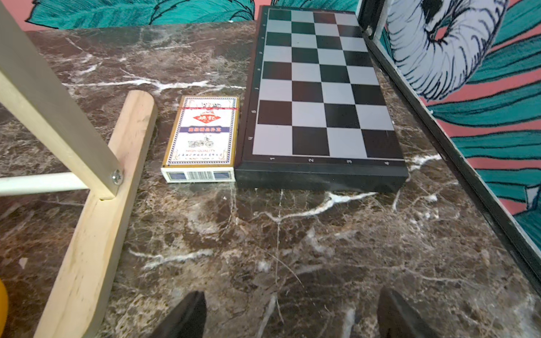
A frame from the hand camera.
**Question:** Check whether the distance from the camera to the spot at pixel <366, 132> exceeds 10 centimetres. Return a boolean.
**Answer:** True

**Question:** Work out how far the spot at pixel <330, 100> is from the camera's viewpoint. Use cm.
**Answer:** 24.2 centimetres

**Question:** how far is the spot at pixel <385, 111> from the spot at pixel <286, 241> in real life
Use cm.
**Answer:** 15.3 centimetres

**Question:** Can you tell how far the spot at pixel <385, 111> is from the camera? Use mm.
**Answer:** 233 millimetres

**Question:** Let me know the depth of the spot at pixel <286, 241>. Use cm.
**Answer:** 19.0 centimetres

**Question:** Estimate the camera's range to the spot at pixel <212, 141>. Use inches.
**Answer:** 8.8 inches

